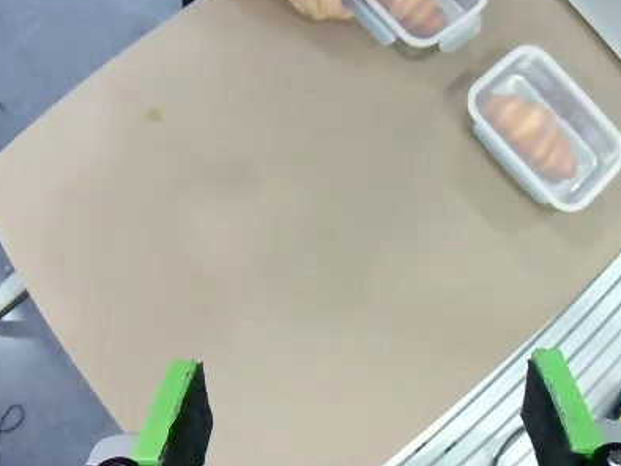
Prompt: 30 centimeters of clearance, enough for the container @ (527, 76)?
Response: Yes

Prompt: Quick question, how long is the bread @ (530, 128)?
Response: 13.9 centimeters

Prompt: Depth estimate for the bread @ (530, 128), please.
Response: 65.5 centimeters

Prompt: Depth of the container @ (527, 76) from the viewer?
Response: 69.5 centimeters

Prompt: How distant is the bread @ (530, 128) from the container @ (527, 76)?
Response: 8.4 centimeters

